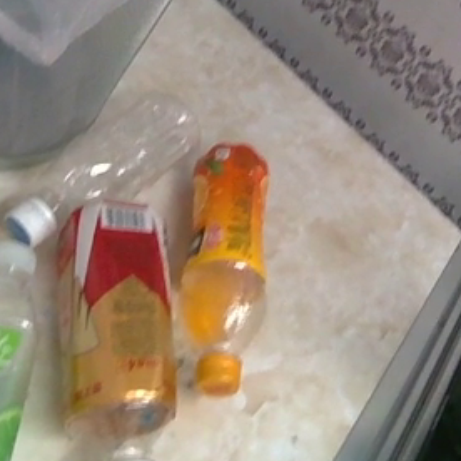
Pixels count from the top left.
[request] Does a 10 cm opening suffice to grasp the bottle at pixel x=221, y=291 across its width? True or false?
[reply] true
